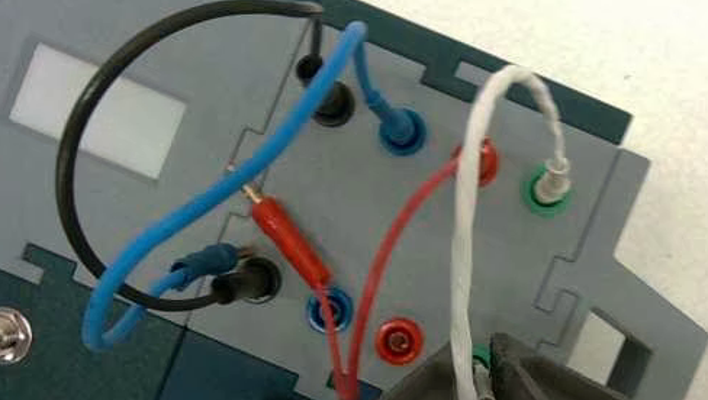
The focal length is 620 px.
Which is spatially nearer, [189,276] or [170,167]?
[189,276]

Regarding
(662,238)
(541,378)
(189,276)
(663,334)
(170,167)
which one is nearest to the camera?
(541,378)

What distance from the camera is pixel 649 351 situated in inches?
6.70

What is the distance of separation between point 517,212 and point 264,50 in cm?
8.9

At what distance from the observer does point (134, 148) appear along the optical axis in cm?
19.6

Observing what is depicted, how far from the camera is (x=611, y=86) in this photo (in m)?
0.258

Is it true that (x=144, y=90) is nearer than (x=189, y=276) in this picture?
No

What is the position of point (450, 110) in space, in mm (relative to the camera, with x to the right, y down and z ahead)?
(29, -26, 182)

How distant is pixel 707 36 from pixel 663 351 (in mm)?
156

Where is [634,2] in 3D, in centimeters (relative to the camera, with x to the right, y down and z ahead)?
(12.1, -8.6, 25.9)

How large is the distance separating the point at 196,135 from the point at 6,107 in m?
0.058

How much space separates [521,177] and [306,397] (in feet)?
0.300

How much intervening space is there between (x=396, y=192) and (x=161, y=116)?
0.074 metres

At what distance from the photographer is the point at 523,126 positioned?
17.9cm

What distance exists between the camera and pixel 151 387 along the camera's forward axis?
0.625 ft

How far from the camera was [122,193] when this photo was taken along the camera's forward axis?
0.643 ft

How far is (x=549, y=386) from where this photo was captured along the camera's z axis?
0.100 metres

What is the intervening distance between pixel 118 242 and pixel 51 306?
28 mm

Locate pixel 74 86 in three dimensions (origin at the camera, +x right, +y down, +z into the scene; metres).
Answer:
(-0.082, -0.033, 0.200)

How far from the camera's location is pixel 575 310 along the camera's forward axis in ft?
0.566

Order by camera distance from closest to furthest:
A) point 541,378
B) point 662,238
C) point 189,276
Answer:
point 541,378 < point 189,276 < point 662,238

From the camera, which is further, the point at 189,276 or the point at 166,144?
the point at 166,144

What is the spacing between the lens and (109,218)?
196 mm
